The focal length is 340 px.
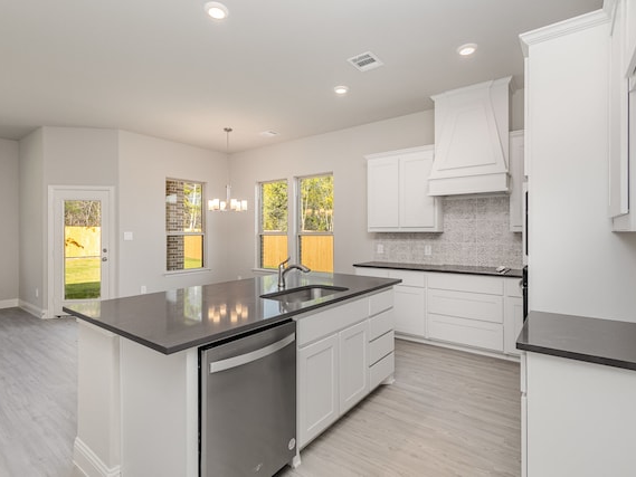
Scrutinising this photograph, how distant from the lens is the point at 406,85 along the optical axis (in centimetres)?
375

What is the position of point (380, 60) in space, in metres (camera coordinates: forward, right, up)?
(3.22, 0.59, 1.68)

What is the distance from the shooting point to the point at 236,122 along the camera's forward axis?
495cm

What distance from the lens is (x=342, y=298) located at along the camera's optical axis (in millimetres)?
2225

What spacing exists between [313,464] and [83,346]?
144 centimetres

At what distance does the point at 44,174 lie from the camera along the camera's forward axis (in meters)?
5.13

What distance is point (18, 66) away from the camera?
3.30 m

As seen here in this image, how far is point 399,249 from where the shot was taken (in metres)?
4.75

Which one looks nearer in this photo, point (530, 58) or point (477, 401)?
point (530, 58)

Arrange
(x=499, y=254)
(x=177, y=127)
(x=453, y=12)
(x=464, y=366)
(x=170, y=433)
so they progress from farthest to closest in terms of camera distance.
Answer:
(x=177, y=127), (x=499, y=254), (x=464, y=366), (x=453, y=12), (x=170, y=433)

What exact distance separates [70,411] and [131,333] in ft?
5.56

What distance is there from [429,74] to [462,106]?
2.03 feet

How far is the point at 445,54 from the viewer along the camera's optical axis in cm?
310

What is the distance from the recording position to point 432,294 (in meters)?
3.91

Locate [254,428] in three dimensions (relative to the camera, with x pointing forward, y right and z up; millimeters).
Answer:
(1626, -305, -907)

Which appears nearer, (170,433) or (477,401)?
(170,433)

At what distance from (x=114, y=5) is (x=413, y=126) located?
11.5ft

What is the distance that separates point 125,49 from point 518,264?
4487mm

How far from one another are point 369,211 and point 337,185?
3.02 feet

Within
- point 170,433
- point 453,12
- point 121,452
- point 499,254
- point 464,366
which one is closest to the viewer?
point 170,433

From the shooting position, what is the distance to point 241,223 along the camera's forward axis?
6.72 metres

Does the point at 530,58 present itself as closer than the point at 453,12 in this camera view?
Yes

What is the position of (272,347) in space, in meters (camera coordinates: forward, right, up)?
(1.70, -0.23, -0.55)
